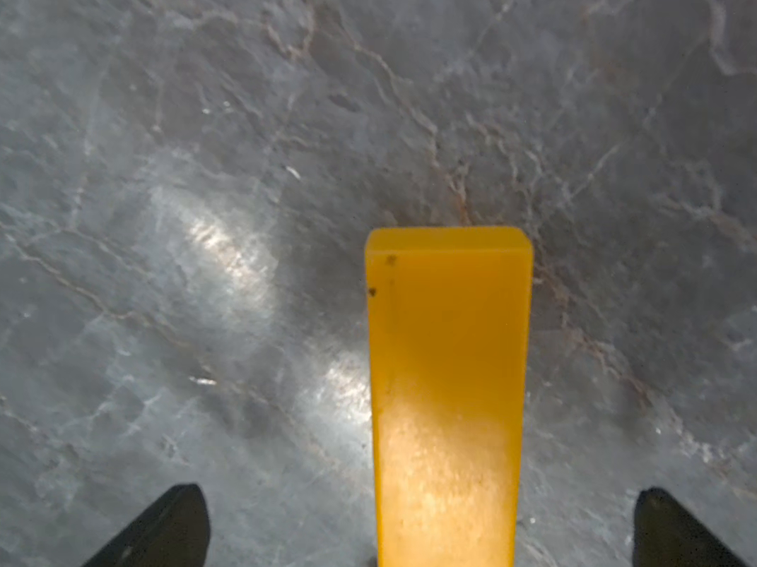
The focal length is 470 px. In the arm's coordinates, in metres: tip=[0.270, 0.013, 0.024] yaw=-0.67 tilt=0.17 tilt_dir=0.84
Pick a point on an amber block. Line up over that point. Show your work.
Amber block: pixel (444, 424)
Spot straight below the gripper: (414, 511)
Error right in the image ≈ 0.006 m
Error up in the image ≈ 0.020 m
Image right, in the arm's axes = (cos(yaw), sin(yaw)) = (cos(-0.67), sin(-0.67)) = (0.784, -0.621)
Image up, in the arm's axes = (-sin(yaw), cos(yaw)) = (0.621, 0.784)
Move = error right × image right + error up × image up = 0.006 × (0.784, -0.621) + 0.020 × (0.621, 0.784) = (0.017, 0.012) m
Goal = tip + move = (0.270, 0.013) + (0.017, 0.012) = (0.287, 0.025) m
Distance to move = √(0.017² + 0.012²) = 0.021 m
Lined up to begin with (within 0.02 m)? 0.021 ≥ 0.02, so no
